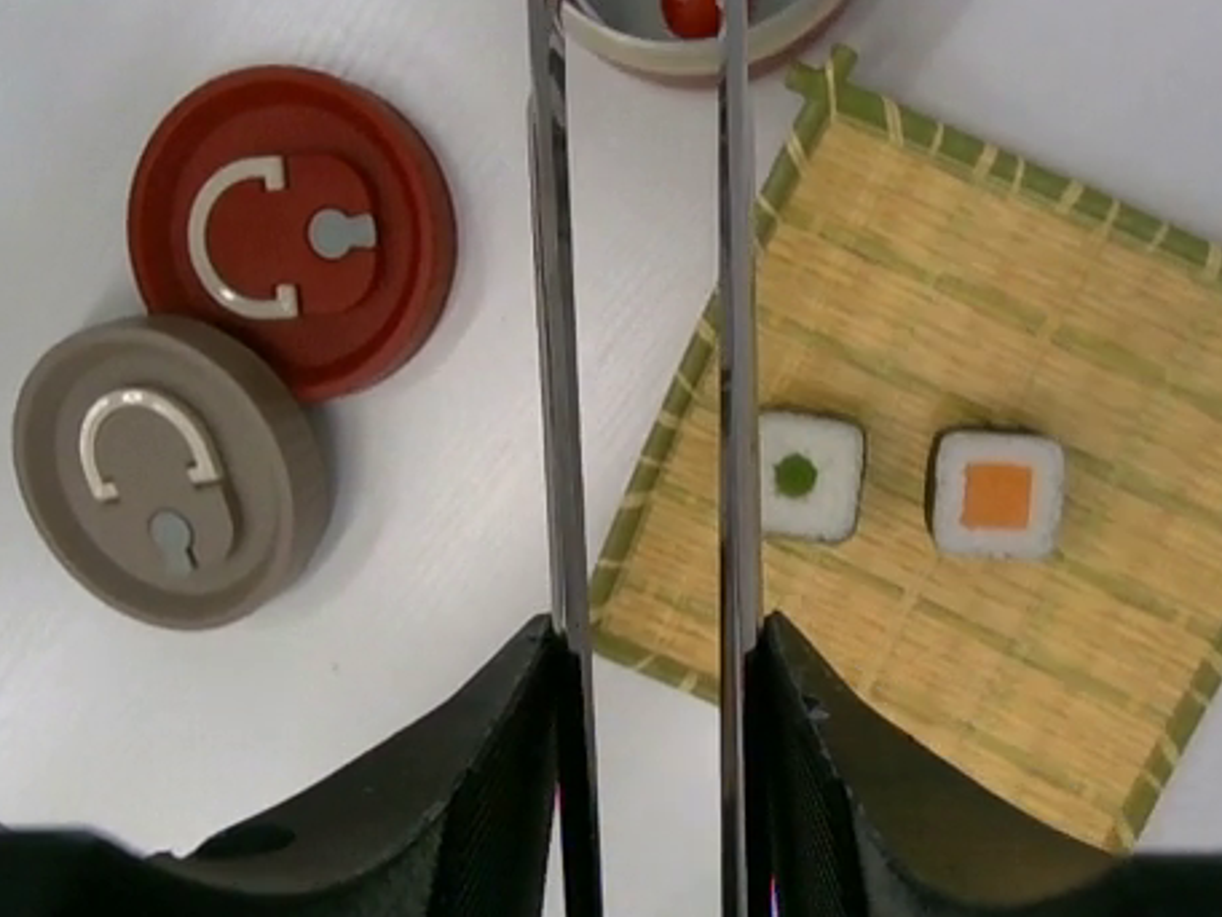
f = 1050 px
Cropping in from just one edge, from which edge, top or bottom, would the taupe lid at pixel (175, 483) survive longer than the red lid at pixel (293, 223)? Top
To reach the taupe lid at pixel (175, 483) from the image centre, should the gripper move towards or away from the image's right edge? Away from
